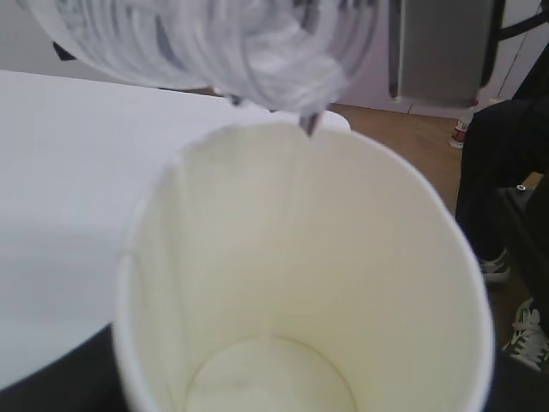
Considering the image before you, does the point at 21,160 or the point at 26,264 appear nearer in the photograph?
the point at 26,264

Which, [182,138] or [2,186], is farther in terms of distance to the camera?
[182,138]

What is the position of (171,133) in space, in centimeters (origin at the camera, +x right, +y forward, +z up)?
(-10.4, 42.5, 5.9)

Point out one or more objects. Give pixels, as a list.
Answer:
- cup [300,282]

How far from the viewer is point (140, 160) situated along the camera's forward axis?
1.252ft

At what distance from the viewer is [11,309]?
250 millimetres

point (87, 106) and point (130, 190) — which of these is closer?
point (130, 190)

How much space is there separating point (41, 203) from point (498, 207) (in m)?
0.35

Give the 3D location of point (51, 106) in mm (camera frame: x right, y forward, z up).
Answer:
(-227, 435, 87)

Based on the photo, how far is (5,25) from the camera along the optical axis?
2.539ft

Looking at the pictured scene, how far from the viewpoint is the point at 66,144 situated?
0.39 m

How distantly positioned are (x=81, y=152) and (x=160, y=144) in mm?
69

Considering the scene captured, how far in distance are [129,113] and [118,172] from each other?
0.10 metres

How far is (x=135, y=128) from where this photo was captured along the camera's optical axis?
424 millimetres

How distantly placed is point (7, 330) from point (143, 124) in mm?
243

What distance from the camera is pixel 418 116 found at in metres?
2.24

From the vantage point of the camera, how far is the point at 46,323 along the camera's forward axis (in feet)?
0.81

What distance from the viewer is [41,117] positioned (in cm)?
41.8
